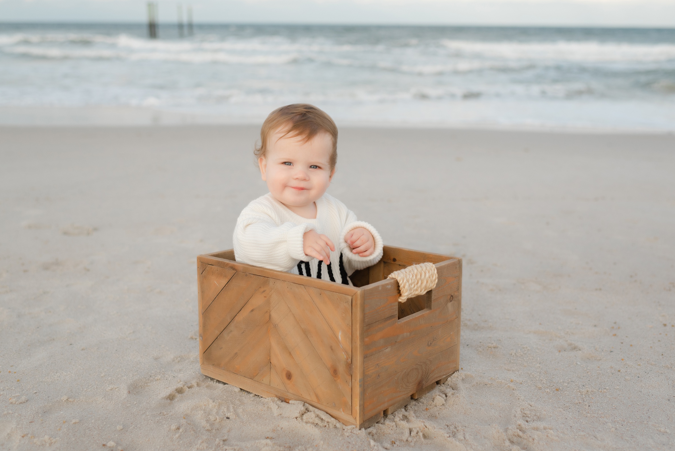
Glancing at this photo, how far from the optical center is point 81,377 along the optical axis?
224 cm

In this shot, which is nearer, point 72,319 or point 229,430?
point 229,430

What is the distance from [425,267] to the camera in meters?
1.98

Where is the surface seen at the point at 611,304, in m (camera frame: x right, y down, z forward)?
(1.42, 0.41, 3.00)

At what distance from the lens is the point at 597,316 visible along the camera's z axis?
2869 millimetres

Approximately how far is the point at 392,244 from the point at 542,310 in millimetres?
1304

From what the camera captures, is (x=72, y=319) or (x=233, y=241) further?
(x=72, y=319)

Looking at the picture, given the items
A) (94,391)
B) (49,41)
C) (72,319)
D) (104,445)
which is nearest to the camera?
(104,445)

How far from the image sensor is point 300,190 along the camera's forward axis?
89.2 inches

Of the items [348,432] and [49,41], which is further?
[49,41]

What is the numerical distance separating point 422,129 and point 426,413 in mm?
7344

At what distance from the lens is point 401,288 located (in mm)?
1874

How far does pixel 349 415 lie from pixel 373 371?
0.17 m

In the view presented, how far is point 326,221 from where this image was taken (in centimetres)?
244

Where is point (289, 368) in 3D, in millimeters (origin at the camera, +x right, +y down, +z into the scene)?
(-165, 494, 2011)

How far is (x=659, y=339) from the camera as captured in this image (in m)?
2.59

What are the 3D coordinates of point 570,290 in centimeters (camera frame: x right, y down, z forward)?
(128, 36, 320)

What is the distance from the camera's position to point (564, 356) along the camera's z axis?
244cm

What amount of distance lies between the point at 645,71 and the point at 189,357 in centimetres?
1882

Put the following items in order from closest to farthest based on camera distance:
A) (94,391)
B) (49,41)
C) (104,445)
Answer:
(104,445), (94,391), (49,41)

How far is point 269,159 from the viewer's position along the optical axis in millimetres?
2263

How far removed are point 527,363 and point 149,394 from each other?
149 cm

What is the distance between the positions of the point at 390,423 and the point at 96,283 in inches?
79.0
